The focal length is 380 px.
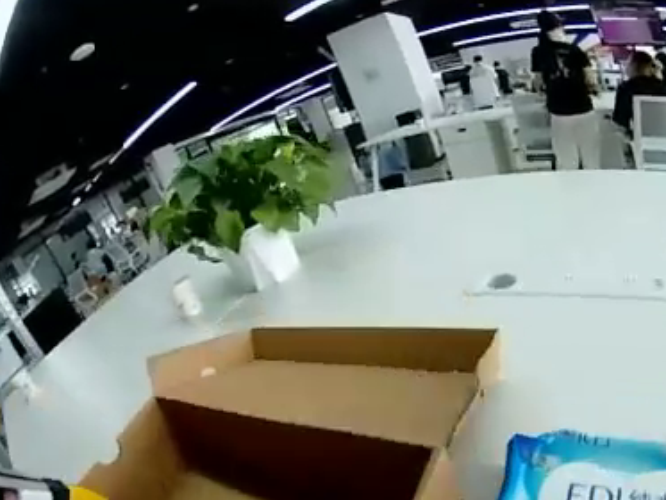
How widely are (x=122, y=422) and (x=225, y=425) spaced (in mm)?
330

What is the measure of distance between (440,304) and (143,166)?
22.402ft

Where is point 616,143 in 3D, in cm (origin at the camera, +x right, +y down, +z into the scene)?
(193.9, -90.8, 204.7)

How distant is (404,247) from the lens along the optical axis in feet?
2.215

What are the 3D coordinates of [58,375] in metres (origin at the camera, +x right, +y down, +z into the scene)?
(-0.818, 0.309, 0.850)

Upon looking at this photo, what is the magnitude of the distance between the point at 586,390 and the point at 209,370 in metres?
0.386

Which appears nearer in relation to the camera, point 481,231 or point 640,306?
point 640,306

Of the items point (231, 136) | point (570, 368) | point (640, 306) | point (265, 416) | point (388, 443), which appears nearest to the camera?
point (388, 443)

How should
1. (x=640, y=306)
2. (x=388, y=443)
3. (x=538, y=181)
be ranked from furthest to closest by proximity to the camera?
(x=538, y=181) > (x=640, y=306) > (x=388, y=443)

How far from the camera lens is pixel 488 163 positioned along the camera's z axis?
113.62 inches

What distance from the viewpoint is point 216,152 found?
634 mm

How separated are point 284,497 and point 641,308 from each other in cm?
41.1

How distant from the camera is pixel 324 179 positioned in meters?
0.691

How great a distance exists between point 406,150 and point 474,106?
153.7 cm

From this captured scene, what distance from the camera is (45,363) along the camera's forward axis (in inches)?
42.32

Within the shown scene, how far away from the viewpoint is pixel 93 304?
4.306 meters

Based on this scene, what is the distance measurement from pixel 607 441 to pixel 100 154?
6592mm

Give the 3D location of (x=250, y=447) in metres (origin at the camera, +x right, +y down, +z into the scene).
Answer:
(-0.068, 0.157, 0.269)

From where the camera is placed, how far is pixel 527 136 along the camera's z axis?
2.639 metres

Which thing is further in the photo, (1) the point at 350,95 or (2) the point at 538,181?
(1) the point at 350,95

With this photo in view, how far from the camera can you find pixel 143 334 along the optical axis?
31.67 inches

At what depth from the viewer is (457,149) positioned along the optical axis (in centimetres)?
296.9

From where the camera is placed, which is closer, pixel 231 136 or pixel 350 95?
pixel 350 95
